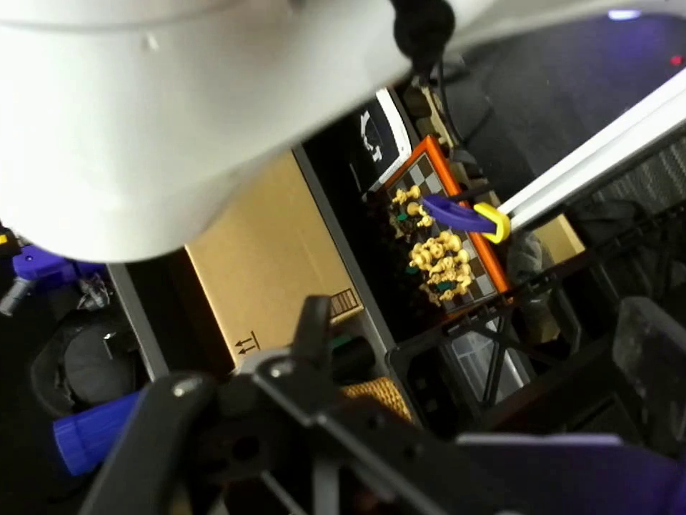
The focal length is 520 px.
Prompt: How far is the surface at column 104, row 481 from me, looking through this camera? Give it in cm. Roughly is fine.
Response: 9cm

Prompt: Along the viewing direction, how far away is the chessboard @ column 485, row 275? Give it in cm. Roughly is fine.
Response: 107cm

Prompt: Find the distance between the surface at column 339, row 222 and the camera. Give it in cm. Roughly is fine.
Response: 109cm

Prompt: The surface at column 504, row 317 — depth? Give it in cm. Roughly is fine.
Response: 91cm

Prompt: Quick one: depth of the surface at column 106, row 219? Give it in cm. Roughly is fine.
Response: 17cm

Prompt: How much distance separates the camera from the surface at column 137, row 376? Give it in cm. Roughly is fine.
Response: 91cm

Prompt: camera to the surface at column 409, row 381 distance pls
Give it in cm. Roughly is fine.
Response: 90cm

